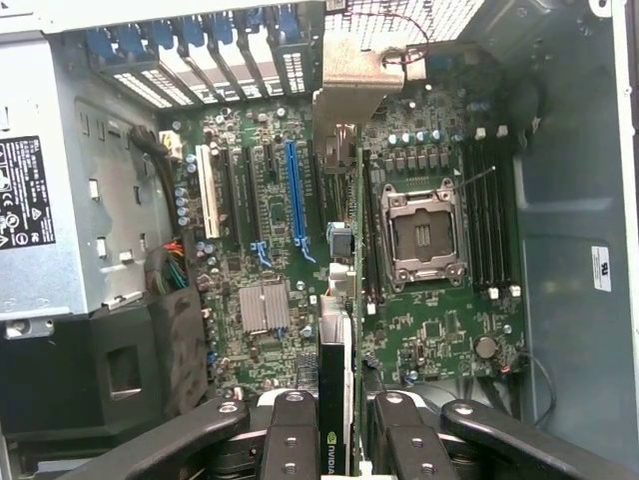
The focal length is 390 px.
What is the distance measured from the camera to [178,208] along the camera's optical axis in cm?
37.3

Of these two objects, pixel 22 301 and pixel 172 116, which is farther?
pixel 172 116

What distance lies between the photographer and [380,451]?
0.09 m

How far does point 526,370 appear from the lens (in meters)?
0.38

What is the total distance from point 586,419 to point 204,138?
397 millimetres

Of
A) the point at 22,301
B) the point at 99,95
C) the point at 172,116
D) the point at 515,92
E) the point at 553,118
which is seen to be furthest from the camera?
the point at 172,116

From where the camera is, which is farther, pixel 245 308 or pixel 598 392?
pixel 245 308

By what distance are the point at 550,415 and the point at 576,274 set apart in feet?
0.47

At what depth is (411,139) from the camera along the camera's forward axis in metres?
0.37

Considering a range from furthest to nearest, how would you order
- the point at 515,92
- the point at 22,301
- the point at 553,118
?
the point at 515,92, the point at 553,118, the point at 22,301

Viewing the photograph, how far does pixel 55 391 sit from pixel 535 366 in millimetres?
388

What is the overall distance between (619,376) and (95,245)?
349mm

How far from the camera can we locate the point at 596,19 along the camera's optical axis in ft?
0.76

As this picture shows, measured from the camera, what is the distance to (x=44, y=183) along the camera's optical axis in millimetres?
231

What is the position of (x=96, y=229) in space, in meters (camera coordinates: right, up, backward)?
(-0.146, 0.010, -0.256)

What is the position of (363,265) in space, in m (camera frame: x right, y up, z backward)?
(0.043, -0.020, -0.374)

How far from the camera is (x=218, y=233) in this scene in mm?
370

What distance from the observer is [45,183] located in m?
0.23

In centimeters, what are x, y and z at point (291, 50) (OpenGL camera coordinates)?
(-1.9, 13.4, -26.9)

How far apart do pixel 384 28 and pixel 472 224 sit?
0.621ft

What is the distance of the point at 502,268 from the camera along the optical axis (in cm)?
37.3

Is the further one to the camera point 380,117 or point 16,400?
point 380,117

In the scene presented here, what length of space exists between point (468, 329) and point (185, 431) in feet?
1.13
